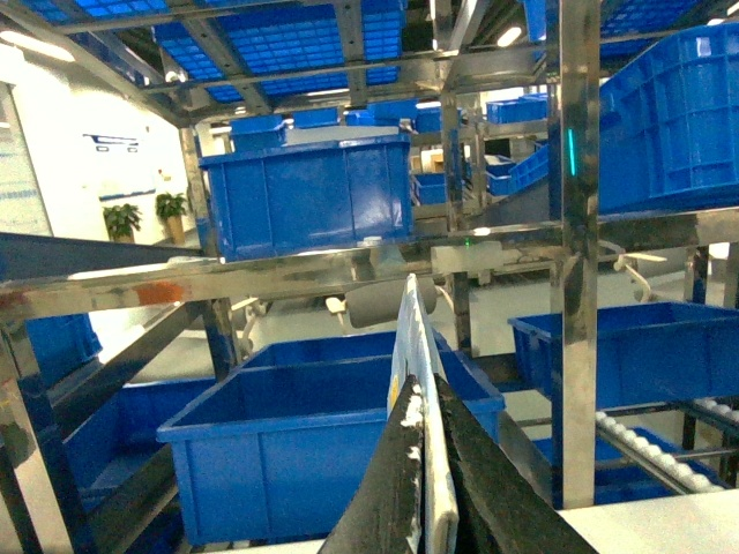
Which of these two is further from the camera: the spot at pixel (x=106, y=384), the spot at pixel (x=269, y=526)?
The spot at pixel (x=106, y=384)
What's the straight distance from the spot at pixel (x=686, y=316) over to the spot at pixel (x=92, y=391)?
Roughly 52.3 inches
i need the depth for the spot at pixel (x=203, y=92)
Roughly 39.2 inches
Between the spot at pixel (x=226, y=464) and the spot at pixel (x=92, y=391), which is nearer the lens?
The spot at pixel (x=226, y=464)
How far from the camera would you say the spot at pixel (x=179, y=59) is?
Roughly 33.5 inches
